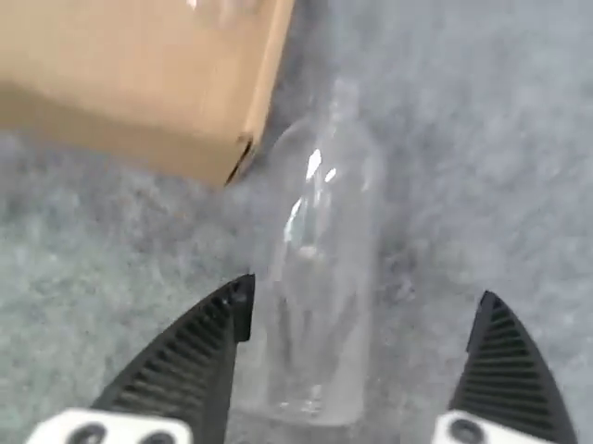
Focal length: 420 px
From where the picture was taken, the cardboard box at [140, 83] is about 15.8 cm away.
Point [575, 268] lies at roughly 20.2 cm from the camera.
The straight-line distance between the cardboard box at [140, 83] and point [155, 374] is 11.3 cm.
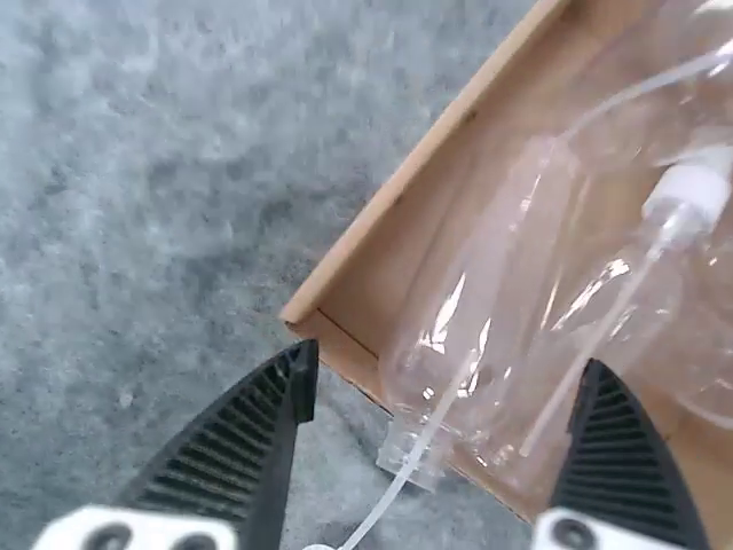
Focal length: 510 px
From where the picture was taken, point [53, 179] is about 19.9 cm away.
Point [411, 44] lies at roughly 20.1 cm from the camera.
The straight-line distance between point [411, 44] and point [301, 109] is 5.0 cm.
